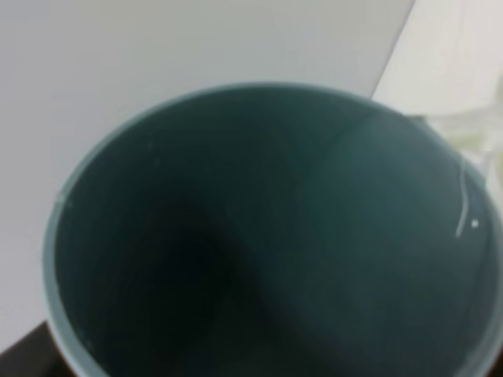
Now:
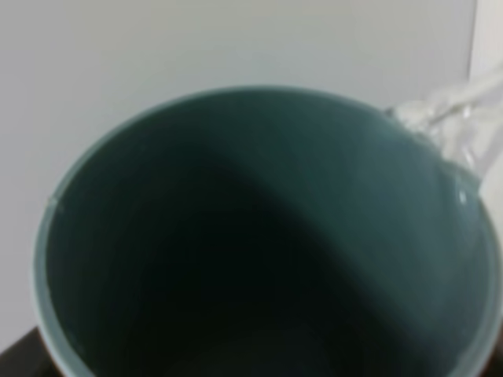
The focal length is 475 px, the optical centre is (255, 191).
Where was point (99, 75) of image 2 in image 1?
out of view
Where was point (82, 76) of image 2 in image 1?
out of view
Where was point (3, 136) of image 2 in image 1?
out of view
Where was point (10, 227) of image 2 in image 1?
out of view
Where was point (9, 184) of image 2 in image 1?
out of view
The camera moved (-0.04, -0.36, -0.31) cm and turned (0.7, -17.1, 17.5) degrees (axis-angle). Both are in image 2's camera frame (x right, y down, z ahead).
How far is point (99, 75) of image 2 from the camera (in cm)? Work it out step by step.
Match in image 1: out of view, so can't triangulate
Estimated depth ≈ 32.8 cm
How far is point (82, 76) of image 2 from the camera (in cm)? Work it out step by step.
Match in image 1: out of view, so can't triangulate
Estimated depth ≈ 32.7 cm
